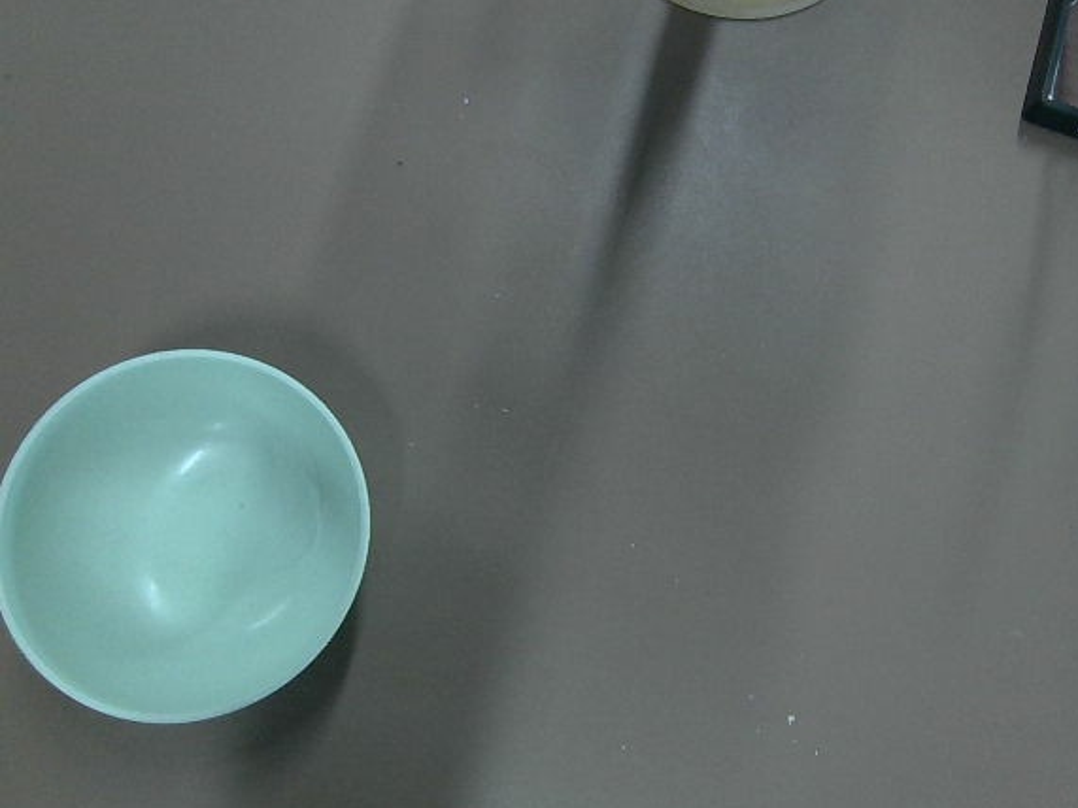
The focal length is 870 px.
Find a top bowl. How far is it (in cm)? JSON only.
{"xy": [185, 497], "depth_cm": 36.9}
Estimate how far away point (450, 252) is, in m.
0.402
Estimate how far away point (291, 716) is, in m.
0.363
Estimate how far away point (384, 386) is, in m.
0.390
